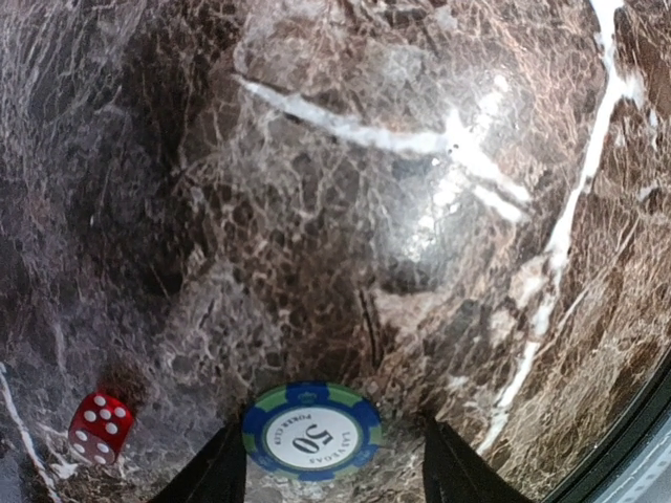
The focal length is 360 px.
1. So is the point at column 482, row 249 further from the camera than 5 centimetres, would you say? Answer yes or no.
Yes.
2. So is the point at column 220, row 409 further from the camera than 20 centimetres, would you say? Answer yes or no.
No.
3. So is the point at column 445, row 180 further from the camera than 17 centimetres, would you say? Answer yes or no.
No.
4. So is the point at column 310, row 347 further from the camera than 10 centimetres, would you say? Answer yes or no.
No.
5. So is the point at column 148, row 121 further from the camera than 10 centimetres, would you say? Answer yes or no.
No.
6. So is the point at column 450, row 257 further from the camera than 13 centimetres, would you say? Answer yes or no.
No.
